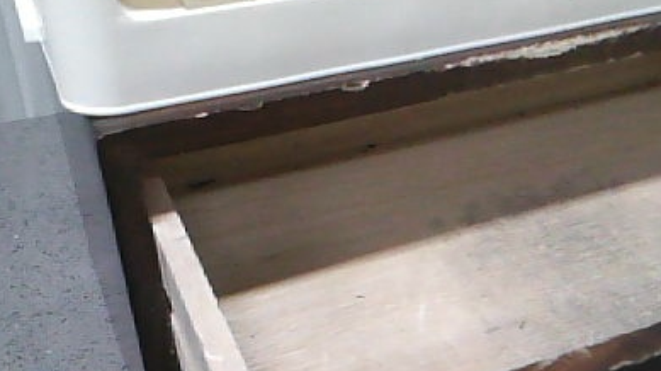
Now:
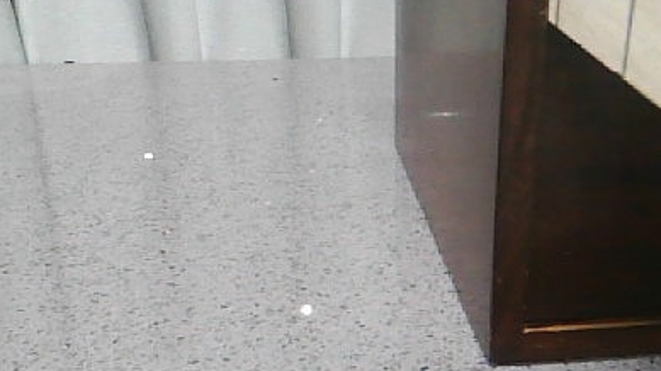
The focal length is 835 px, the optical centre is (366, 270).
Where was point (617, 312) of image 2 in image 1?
out of view
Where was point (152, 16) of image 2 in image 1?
out of view
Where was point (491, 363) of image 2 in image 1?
out of view
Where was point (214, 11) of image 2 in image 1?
out of view
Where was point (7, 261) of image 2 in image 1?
out of view
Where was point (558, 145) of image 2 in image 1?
out of view
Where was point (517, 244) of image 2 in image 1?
out of view
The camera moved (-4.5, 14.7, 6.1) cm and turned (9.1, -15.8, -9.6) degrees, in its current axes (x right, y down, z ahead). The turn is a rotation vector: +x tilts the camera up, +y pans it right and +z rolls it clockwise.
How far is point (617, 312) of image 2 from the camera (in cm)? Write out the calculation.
Match in image 1: out of view, so can't triangulate
Depth by eye ≈ 28.3 cm
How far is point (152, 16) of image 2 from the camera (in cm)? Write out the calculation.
Match in image 1: out of view, so can't triangulate
Depth by eye ≈ 72.8 cm
